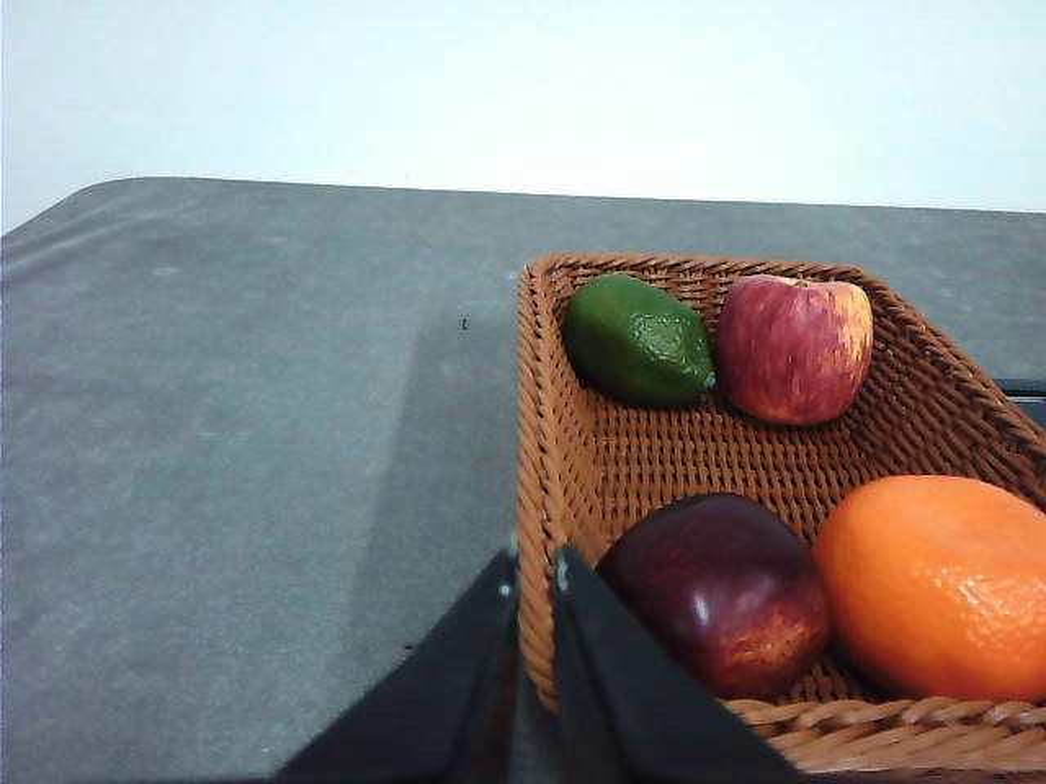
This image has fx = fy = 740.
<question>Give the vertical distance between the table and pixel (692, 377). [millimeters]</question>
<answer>39</answer>
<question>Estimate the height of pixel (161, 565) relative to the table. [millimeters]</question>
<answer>0</answer>
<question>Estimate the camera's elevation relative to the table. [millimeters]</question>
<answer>215</answer>
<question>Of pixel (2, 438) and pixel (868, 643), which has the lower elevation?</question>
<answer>pixel (2, 438)</answer>
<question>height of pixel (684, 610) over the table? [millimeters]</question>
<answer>64</answer>
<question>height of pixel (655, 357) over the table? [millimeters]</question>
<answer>47</answer>
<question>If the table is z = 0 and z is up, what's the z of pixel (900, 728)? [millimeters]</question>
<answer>66</answer>
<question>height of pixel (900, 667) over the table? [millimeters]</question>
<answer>42</answer>
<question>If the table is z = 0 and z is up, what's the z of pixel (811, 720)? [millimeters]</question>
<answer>68</answer>
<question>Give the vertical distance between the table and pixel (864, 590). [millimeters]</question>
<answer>56</answer>
